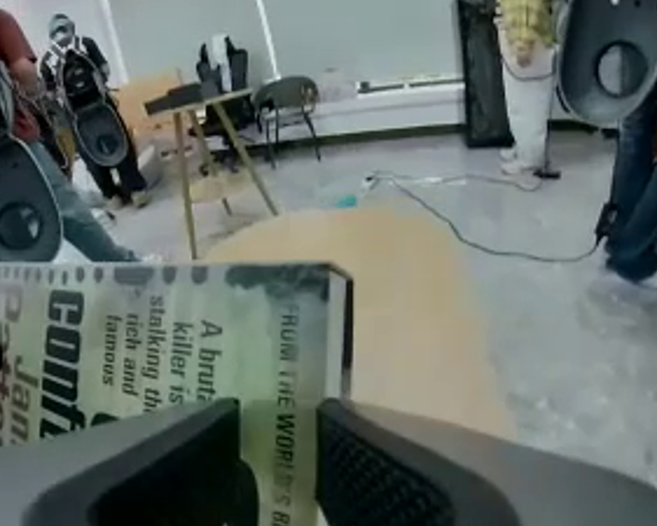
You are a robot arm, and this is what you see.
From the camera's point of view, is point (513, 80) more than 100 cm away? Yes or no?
yes
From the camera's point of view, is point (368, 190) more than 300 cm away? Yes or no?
no
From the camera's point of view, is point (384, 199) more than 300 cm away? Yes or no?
no
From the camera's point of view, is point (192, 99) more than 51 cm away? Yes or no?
yes
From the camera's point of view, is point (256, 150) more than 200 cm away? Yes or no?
yes
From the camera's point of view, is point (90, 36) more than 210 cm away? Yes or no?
yes
